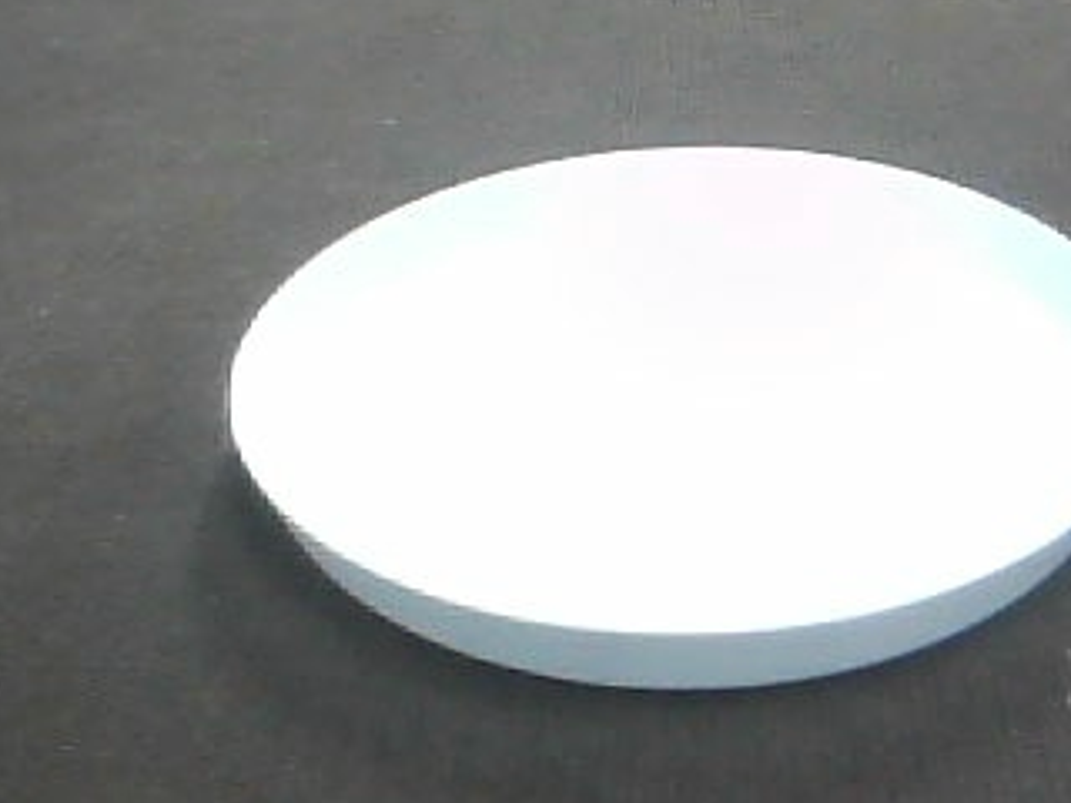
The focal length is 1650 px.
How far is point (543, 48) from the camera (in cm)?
56.1
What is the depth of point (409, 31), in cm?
58.2
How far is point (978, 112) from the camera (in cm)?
51.0
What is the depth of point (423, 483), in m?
0.319
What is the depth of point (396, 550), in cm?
30.4
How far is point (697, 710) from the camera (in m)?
0.265
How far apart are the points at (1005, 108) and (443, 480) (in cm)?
25.1
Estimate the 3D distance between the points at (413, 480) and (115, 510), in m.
0.059
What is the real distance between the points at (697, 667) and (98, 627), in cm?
11.0
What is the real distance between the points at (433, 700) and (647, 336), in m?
0.117
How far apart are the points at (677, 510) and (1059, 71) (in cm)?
26.7
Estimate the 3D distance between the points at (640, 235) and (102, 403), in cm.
13.3
